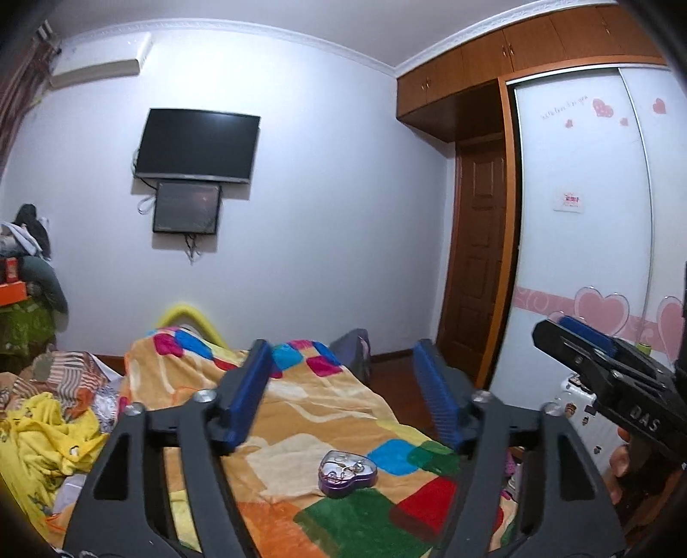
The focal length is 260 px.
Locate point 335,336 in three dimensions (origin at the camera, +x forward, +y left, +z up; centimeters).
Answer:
(191.3, 6.4, -43.6)

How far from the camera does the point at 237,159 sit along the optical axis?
4.361ft

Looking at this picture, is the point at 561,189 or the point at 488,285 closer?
the point at 561,189

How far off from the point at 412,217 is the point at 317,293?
39.27 inches

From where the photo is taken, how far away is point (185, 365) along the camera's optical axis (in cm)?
63.6

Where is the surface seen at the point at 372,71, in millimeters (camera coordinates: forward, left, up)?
(1689, -233, 1697)

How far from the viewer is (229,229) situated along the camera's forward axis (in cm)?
144.8

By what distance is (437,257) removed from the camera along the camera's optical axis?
229.3cm

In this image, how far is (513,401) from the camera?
40.50 inches

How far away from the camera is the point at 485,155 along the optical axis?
1.83 m

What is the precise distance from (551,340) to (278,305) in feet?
5.42

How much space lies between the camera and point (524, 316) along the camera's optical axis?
104.9 cm

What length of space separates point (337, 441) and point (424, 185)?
82.47 inches

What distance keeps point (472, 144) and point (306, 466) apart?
2.48 m

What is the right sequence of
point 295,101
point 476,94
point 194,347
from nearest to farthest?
point 194,347
point 476,94
point 295,101

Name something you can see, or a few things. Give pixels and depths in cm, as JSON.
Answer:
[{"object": "heart-shaped tin", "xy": [347, 473], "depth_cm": 36.0}]

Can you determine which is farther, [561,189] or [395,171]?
[395,171]

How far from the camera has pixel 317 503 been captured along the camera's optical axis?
11.91 inches
